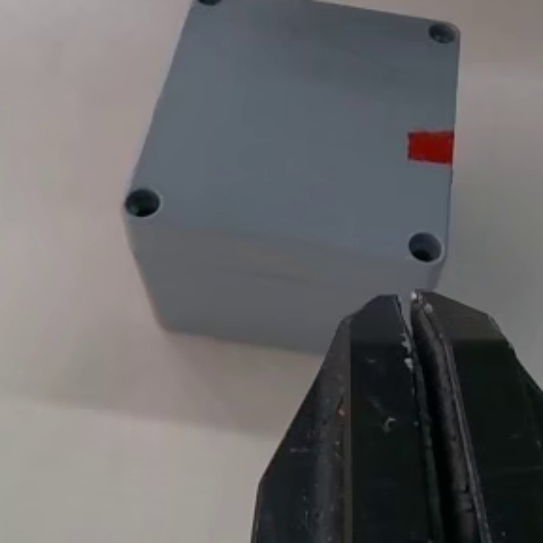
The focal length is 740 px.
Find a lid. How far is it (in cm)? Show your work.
Pixel: (298, 119)
Opposite edges: (156, 111), (451, 136)
Size in pixels = √((451 - 156)² + (136 - 111)²) = 296 px
Actual size ≈ 6.7 cm
Distance from the camera = focal length × actual size / size in pixels = 740 × 6.7 / 296 = 16.8 cm
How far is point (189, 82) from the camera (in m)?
0.170
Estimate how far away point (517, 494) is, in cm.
6.1
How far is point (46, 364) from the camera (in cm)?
19.7
